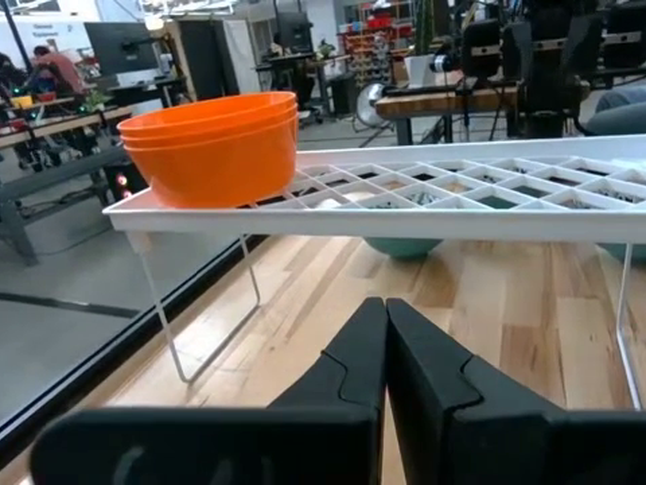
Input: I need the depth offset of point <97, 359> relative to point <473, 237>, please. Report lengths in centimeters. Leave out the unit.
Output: 19.0
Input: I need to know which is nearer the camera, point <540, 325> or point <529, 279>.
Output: point <540, 325>
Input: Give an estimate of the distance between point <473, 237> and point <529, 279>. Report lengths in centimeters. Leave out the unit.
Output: 25.0
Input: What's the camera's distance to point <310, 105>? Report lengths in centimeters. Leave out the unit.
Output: 488.5
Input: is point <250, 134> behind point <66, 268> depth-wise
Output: No.
